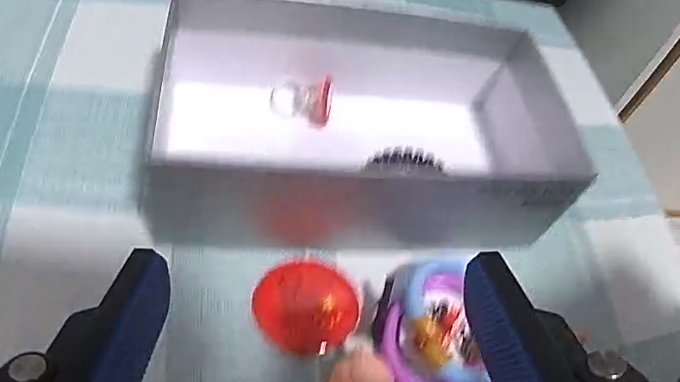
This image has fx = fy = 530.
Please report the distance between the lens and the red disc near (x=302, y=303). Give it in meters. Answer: The camera sees the red disc near (x=302, y=303) at a depth of 0.204 m.
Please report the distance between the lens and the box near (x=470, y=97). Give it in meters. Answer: The camera sees the box near (x=470, y=97) at a depth of 0.299 m.
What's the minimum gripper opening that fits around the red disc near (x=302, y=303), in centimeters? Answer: The breadth of the red disc near (x=302, y=303) is about 4.1 cm.
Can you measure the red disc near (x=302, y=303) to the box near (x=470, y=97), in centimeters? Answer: The vector from the red disc near (x=302, y=303) to the box near (x=470, y=97) has a length of 16.0 cm.
